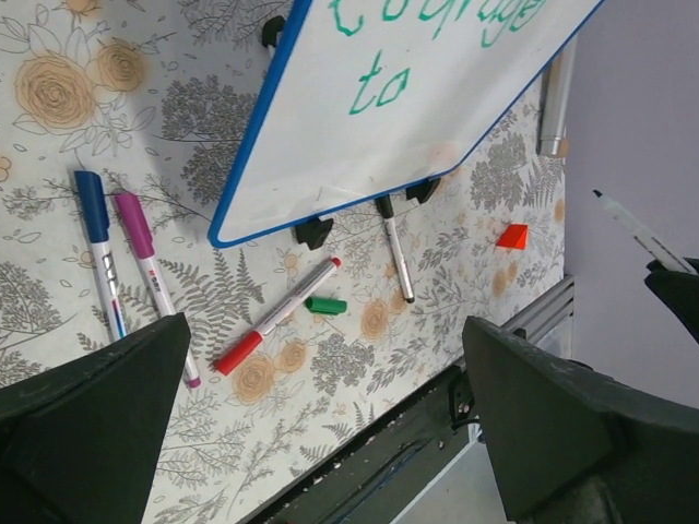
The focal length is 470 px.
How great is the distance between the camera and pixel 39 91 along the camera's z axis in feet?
0.81

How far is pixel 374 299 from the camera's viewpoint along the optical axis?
0.47m

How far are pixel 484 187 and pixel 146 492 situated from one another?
55.5 centimetres

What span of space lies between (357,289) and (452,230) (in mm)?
170

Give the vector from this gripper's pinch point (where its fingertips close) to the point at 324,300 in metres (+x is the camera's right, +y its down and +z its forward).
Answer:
(-0.013, 0.013, 0.260)

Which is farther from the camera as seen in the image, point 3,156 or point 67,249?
point 67,249

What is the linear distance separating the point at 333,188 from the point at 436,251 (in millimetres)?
222

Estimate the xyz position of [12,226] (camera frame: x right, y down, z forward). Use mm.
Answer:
(-181, -19, 243)

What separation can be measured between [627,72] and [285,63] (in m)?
0.70

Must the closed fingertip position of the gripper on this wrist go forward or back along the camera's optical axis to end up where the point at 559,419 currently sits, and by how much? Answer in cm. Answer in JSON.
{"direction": "back", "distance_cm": 6.1}

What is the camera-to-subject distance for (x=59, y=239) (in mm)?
260

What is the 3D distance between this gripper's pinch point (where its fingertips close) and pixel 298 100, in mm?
132

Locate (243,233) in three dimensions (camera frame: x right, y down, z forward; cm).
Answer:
(-7.2, -2.0, 31.5)

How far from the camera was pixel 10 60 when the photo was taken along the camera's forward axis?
0.771 ft

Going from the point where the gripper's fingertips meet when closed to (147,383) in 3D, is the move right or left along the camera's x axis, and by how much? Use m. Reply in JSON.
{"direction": "left", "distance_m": 0.042}

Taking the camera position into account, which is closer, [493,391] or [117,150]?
[493,391]

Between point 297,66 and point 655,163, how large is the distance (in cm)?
71.2

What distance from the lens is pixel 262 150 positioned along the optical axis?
24.8 cm

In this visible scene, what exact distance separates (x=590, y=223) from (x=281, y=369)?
650 mm

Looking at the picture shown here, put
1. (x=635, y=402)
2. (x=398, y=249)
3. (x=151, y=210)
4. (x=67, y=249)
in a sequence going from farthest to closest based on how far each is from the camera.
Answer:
(x=398, y=249) > (x=151, y=210) > (x=67, y=249) > (x=635, y=402)

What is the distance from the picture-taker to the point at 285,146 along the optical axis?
0.26 m

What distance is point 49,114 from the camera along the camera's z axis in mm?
250

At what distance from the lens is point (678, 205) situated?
0.72m

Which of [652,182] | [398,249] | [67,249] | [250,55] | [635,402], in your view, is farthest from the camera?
[652,182]

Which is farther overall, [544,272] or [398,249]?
[544,272]

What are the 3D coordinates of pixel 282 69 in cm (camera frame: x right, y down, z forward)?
(-3.0, -8.5, 20.6)

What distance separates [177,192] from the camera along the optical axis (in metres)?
0.31
